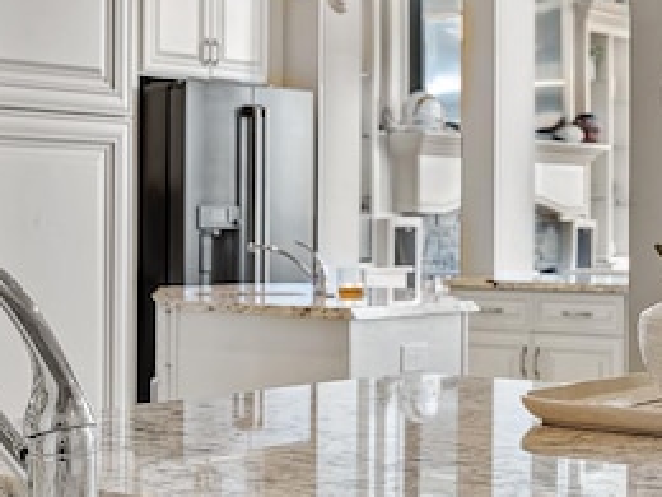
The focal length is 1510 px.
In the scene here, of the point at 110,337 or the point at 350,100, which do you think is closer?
the point at 110,337

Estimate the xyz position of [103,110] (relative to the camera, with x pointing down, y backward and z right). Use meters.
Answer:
(-0.30, -3.27, -0.50)

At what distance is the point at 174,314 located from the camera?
4.63 metres

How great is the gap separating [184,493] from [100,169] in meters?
2.11

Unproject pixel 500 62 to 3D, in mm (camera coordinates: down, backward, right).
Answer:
(-762, -6237, 691)

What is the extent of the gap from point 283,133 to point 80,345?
3.07 m

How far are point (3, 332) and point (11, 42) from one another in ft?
1.96

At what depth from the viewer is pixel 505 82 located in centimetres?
624

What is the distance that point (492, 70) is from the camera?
6.23 metres

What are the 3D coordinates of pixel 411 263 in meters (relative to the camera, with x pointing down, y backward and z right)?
(0.07, -7.14, 0.37)

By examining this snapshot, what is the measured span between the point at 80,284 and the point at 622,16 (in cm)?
590

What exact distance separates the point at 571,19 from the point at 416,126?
1.52 m

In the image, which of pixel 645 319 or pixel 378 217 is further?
pixel 378 217

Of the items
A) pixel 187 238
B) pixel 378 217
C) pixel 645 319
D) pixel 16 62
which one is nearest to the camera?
pixel 645 319

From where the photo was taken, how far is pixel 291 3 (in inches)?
260

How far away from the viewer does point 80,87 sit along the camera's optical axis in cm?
322

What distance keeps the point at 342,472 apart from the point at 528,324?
4548 millimetres

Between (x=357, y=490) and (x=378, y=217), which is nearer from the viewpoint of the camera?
(x=357, y=490)

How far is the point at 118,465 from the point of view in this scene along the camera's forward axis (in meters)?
1.36

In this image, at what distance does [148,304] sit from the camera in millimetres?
5878

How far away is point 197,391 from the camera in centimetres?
459

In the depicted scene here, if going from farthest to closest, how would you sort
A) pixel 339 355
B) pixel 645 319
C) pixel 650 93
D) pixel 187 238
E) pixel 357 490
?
pixel 187 238 > pixel 339 355 > pixel 650 93 > pixel 645 319 > pixel 357 490

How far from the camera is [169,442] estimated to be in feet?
4.91
